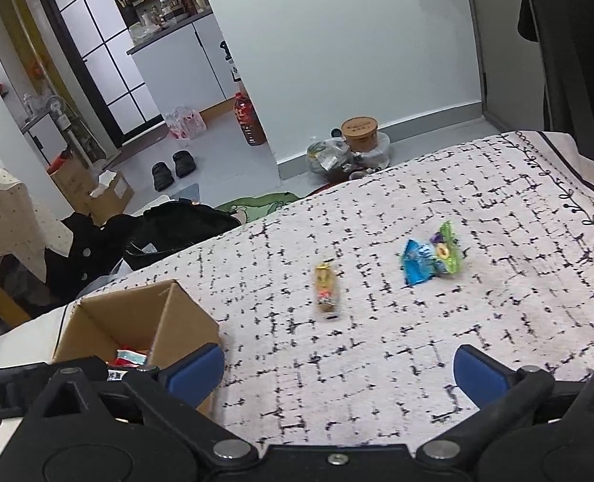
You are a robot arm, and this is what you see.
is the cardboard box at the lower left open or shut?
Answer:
open at the top
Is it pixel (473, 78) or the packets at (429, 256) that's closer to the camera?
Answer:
The packets at (429, 256)
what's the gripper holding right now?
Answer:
nothing, its jaws are apart with nothing between them.
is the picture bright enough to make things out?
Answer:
yes, the room is well lit and most things are easy to see, though the image is a little soft.
